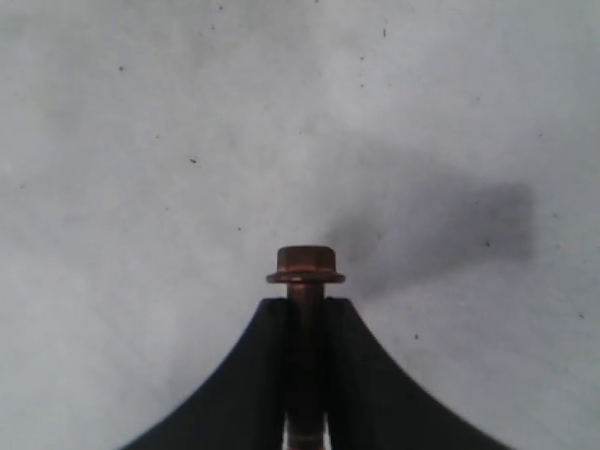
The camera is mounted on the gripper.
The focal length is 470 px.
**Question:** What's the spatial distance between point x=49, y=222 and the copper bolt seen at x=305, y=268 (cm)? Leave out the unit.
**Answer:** 9.0

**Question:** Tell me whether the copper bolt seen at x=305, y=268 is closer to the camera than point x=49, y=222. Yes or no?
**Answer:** yes

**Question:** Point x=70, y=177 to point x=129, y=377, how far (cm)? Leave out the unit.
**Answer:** 6.7

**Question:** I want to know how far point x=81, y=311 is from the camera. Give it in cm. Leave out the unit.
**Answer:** 15.2

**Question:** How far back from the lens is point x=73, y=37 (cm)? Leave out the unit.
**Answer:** 14.2

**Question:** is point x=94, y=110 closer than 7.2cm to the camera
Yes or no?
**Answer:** no

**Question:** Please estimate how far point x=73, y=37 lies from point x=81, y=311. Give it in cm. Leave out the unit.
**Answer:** 8.5

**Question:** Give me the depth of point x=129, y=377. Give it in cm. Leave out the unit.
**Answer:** 15.4

